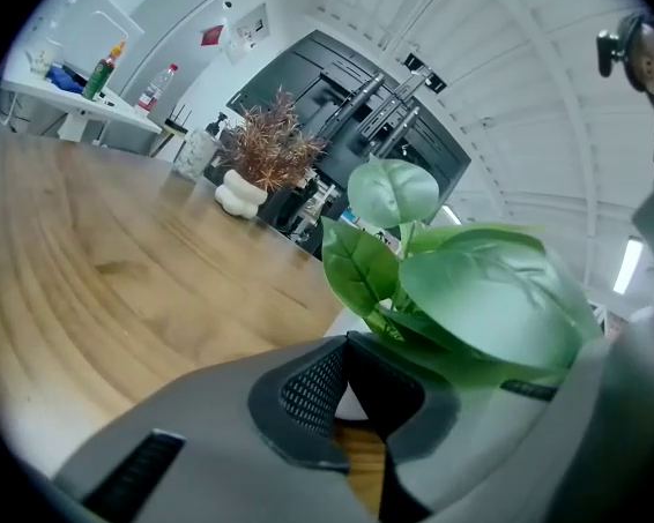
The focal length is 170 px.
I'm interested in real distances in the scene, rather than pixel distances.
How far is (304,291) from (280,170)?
0.256m

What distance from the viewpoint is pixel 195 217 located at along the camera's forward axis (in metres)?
0.244

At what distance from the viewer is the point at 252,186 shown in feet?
1.131

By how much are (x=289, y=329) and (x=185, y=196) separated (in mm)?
303

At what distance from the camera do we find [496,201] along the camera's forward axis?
2002 millimetres

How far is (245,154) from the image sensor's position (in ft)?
0.974

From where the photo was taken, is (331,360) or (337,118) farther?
(337,118)

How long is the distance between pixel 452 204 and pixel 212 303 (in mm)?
4585

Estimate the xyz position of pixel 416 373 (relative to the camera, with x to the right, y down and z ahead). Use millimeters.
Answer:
(37, 49, 62)

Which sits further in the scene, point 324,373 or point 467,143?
point 467,143

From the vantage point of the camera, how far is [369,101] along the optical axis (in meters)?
0.564

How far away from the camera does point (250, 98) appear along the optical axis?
0.598 meters

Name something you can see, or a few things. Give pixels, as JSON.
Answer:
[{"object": "white pot", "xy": [349, 324]}]

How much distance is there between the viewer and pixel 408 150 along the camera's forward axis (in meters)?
0.660

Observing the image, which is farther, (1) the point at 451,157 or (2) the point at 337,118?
(1) the point at 451,157

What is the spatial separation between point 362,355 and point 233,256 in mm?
220

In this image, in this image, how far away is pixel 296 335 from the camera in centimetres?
19.0

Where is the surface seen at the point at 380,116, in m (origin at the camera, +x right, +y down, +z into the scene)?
(0.218, -0.620, 0.580)
